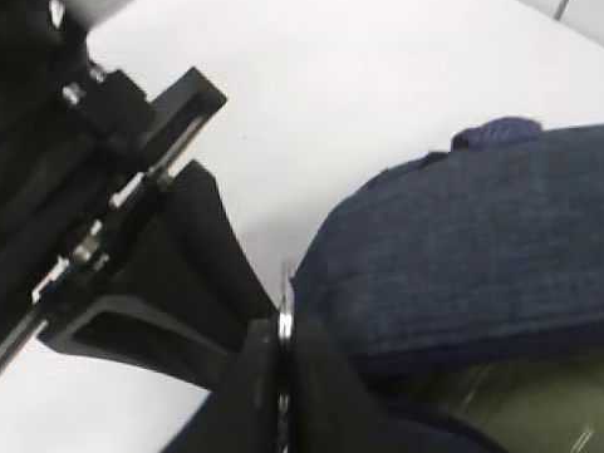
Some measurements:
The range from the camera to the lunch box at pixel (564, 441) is eight inches.
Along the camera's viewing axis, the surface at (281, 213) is sixteen inches out.
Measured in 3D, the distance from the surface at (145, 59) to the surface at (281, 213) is eight inches.
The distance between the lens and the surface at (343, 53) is twenty inches.
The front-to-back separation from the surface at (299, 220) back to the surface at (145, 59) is four inches.
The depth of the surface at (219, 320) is eight inches.
